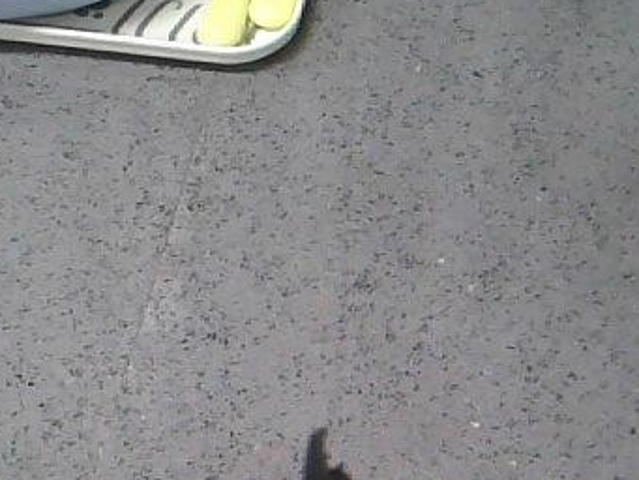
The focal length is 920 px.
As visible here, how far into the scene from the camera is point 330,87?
1.434ft

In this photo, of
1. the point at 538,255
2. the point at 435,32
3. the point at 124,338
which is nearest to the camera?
the point at 124,338

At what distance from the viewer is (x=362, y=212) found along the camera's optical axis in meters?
0.39

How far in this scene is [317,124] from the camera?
422mm

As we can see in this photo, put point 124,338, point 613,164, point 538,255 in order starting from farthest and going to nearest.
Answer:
point 613,164 → point 538,255 → point 124,338

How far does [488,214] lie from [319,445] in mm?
132

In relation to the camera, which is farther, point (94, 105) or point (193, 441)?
point (94, 105)

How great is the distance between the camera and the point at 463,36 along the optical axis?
1.510ft

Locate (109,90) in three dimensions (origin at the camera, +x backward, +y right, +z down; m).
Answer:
(-0.436, -0.099, -0.070)

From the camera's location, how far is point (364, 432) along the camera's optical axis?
0.33m

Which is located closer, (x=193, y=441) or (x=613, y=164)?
(x=193, y=441)

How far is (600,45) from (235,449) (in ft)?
0.88

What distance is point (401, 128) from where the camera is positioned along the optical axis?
42.1cm

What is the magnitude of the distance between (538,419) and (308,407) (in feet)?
0.27

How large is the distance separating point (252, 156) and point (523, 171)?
0.12 meters

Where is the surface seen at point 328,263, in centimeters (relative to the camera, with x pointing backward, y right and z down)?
(-37.3, 0.4, 1.0)

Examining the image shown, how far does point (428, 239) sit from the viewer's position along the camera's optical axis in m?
0.38

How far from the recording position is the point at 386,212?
1.279 ft

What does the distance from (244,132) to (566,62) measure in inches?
6.17

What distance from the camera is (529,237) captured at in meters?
0.38

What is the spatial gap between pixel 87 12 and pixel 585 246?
0.875 ft

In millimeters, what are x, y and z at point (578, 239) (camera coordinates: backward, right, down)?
(-382, 105, 0)

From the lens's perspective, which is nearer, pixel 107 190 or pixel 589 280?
pixel 589 280
